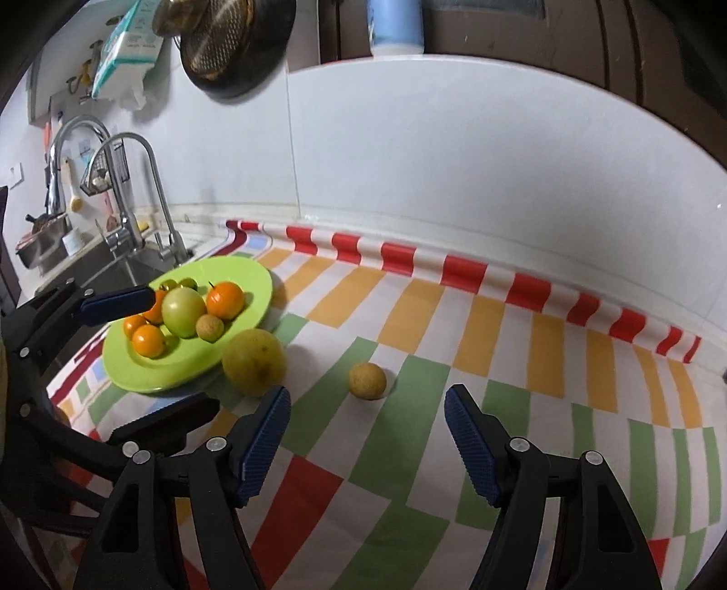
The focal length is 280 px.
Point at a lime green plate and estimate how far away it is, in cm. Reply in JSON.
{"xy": [255, 290], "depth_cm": 28.3}
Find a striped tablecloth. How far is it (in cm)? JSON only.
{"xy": [454, 363], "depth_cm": 22.1}
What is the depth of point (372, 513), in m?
0.13
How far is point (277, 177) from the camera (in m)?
0.34
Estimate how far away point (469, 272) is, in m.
0.28
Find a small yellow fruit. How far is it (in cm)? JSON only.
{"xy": [367, 380], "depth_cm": 18.8}
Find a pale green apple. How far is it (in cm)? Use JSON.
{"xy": [183, 311], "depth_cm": 22.5}
